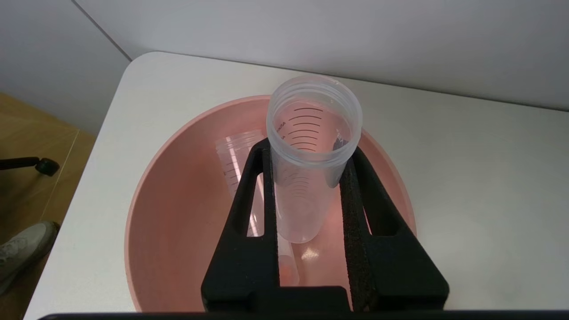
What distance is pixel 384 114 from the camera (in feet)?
0.780

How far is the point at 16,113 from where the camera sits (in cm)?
117.0

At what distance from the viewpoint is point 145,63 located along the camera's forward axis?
0.271m

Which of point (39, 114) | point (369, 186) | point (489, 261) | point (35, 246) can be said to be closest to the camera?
point (369, 186)

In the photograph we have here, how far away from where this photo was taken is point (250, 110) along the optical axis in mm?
175

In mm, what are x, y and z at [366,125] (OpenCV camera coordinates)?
(70, -27, 237)

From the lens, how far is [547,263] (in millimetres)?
200

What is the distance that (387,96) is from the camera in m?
0.242

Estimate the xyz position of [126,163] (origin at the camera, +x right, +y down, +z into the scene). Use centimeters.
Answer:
(-13.4, 0.5, 24.6)

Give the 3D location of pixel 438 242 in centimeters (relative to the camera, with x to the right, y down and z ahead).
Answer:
(11.5, 6.2, 20.9)

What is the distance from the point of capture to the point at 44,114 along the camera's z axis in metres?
1.154

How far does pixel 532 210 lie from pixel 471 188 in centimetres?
4.3

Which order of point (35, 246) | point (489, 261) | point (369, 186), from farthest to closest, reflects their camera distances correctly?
1. point (35, 246)
2. point (489, 261)
3. point (369, 186)

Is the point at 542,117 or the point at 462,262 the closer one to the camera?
the point at 462,262

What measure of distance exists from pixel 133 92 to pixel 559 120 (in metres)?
0.360

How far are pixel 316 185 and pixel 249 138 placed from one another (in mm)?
87

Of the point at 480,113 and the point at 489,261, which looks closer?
the point at 489,261

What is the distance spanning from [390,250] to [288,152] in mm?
44

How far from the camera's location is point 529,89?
0.215 m

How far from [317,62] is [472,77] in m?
0.119

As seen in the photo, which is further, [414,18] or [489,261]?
[489,261]

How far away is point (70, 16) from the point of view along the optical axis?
242 millimetres

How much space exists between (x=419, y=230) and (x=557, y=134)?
0.441 feet
